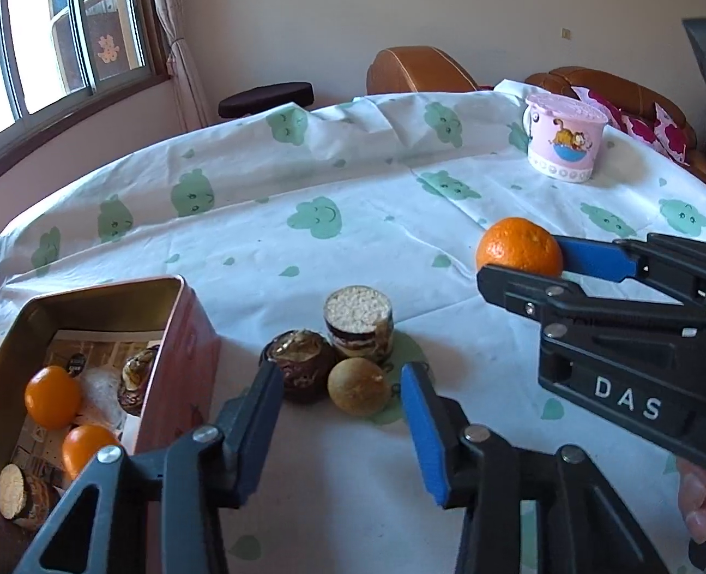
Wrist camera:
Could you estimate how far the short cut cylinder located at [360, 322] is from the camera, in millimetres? Around 149 millimetres
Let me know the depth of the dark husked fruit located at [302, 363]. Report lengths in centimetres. Around 14.4 centimetres
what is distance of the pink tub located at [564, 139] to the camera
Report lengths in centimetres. Around 27.8 centimetres
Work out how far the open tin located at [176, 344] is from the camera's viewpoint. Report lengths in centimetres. Around 12.8 centimetres
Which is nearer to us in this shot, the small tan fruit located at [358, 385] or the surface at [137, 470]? The surface at [137, 470]
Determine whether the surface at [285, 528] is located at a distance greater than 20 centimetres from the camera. Nope
